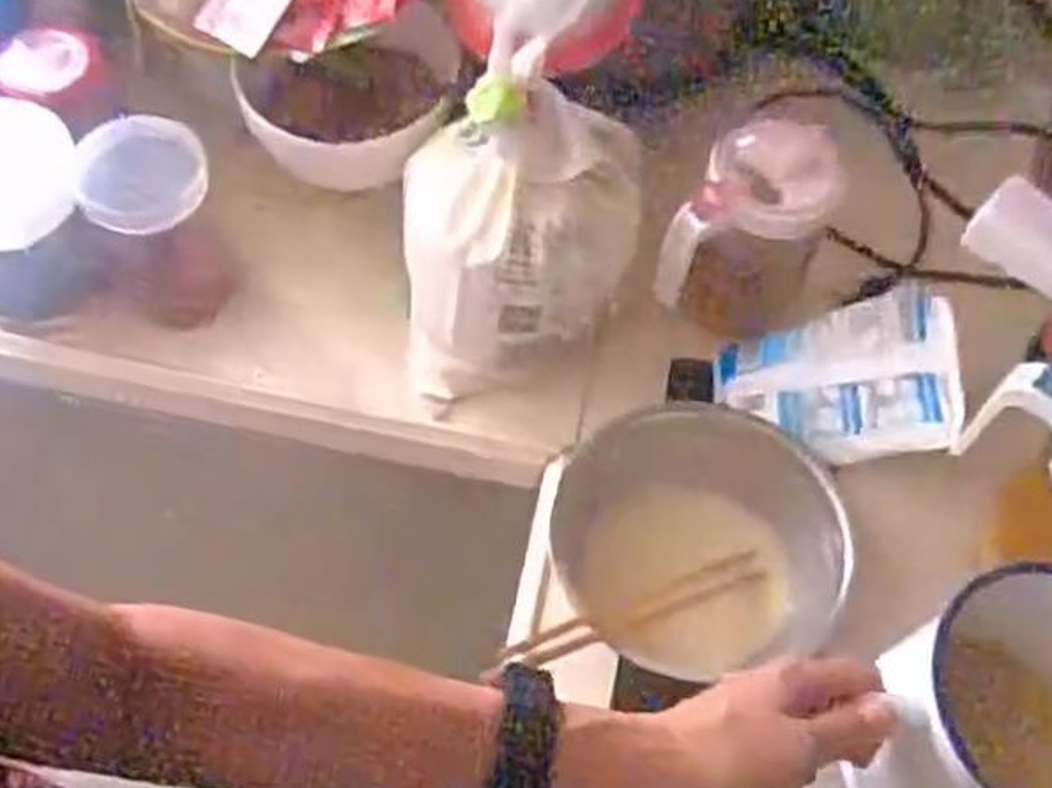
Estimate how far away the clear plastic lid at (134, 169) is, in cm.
70.1
